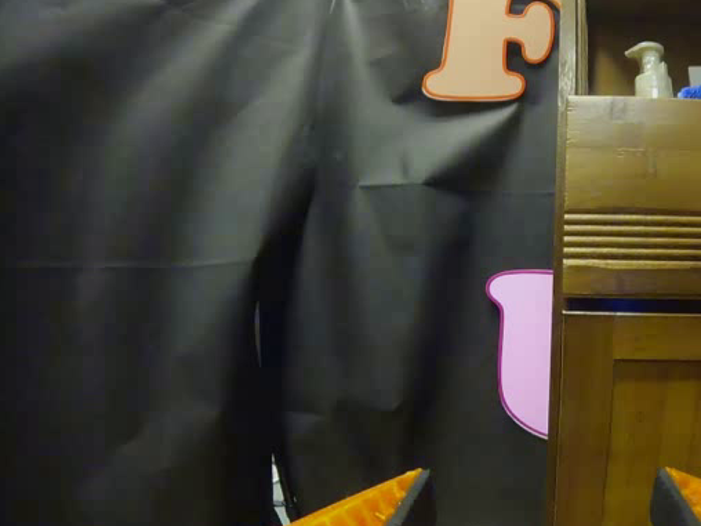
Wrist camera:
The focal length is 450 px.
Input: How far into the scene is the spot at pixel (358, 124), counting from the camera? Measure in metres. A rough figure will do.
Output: 0.70 m.
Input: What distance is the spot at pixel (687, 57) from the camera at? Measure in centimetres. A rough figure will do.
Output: 48 cm.
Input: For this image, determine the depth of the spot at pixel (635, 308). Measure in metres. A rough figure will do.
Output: 0.21 m.
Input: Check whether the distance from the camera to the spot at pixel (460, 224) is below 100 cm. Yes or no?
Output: Yes.
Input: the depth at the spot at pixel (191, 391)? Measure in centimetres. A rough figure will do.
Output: 52 cm.
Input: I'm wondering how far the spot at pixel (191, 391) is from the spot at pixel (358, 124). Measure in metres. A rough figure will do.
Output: 0.51 m.
